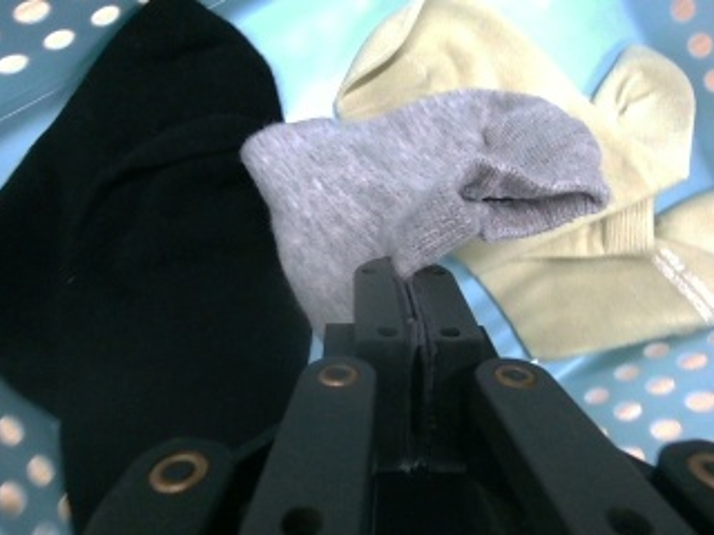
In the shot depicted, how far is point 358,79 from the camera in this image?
174 mm

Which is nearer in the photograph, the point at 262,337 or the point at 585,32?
the point at 262,337

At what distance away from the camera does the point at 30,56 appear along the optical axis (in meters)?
0.14

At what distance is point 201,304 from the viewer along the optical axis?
0.16m

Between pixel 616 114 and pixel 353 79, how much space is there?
0.10m

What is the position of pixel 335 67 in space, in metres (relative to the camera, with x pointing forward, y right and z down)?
(0.175, -0.008, -0.072)

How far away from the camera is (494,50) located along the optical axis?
179 millimetres

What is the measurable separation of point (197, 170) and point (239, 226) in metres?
0.02

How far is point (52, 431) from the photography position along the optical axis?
6.07 inches

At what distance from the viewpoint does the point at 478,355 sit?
0.260 ft

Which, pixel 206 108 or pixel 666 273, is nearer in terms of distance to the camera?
pixel 206 108

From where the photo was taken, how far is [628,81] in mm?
187

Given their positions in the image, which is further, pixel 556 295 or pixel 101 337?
pixel 556 295

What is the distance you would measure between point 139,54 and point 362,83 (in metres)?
0.07

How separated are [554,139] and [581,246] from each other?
73mm

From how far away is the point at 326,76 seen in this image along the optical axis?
175mm

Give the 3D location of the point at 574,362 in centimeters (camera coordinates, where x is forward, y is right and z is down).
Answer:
(19.5, 8.7, 3.8)

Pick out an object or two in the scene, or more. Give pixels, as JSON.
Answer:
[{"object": "grey sock", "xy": [404, 195]}]
